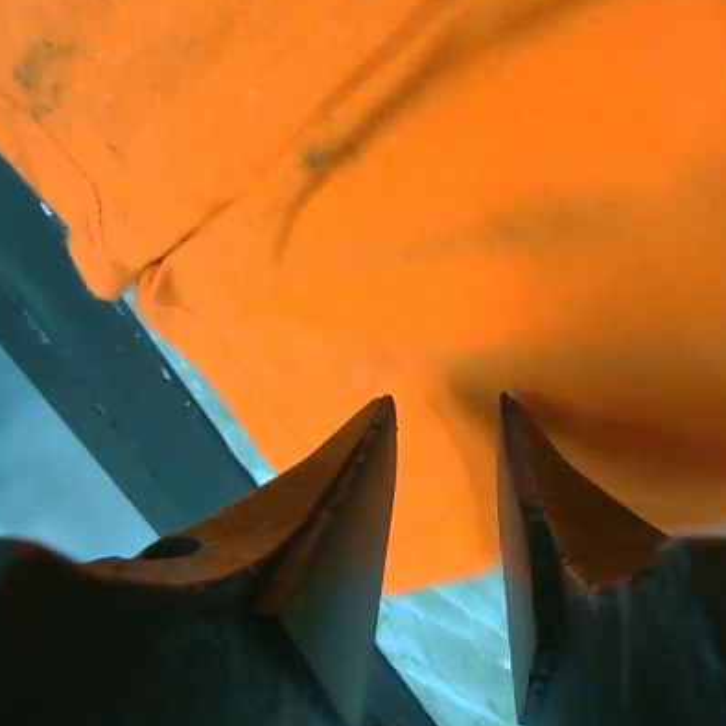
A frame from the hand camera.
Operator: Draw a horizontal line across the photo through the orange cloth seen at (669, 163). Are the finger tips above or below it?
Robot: below
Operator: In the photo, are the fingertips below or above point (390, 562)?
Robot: above
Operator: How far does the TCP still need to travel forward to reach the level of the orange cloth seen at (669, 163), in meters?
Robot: 0.006
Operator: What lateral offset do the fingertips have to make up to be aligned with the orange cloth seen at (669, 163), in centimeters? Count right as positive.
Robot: +3.5
